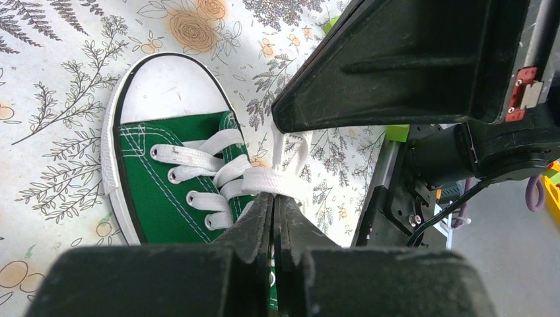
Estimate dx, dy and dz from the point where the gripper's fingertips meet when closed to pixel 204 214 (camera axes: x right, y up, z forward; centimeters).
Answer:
(-4.2, -1.2, 1.4)

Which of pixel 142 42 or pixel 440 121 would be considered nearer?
pixel 440 121

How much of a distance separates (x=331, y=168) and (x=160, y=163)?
175mm

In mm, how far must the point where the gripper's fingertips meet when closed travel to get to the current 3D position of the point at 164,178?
68

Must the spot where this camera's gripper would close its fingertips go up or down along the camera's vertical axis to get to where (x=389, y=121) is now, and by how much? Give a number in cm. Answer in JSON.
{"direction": "up", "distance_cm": 3.5}

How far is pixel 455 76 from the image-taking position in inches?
4.52

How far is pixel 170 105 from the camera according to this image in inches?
6.85

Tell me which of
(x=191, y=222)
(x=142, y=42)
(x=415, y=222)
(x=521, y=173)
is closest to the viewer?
(x=191, y=222)

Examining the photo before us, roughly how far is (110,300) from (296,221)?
0.072 m

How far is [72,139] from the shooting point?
177 mm

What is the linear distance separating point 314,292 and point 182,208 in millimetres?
148

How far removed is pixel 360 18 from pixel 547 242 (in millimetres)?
653

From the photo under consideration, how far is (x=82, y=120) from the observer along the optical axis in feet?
0.602

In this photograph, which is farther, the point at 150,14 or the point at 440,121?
the point at 150,14

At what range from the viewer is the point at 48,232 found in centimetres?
15.6

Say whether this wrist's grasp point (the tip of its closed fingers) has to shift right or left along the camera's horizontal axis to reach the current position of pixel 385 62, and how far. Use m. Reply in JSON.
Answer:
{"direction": "right", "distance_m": 0.044}

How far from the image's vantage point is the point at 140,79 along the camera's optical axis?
0.175 metres

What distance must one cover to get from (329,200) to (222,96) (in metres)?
0.142

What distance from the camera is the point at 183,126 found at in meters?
0.173

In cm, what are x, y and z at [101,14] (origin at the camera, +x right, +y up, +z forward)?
(-13.7, 11.1, 21.3)

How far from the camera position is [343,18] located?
119 mm

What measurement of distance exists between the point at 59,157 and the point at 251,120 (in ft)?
0.467

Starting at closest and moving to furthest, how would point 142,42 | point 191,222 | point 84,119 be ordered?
point 191,222, point 84,119, point 142,42

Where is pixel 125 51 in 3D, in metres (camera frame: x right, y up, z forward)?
(-0.119, 0.084, 0.214)

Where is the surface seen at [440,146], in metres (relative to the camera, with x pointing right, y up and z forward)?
(0.178, 0.016, 0.316)

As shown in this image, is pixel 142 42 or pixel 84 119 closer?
pixel 84 119

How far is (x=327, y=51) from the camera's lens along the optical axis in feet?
0.365
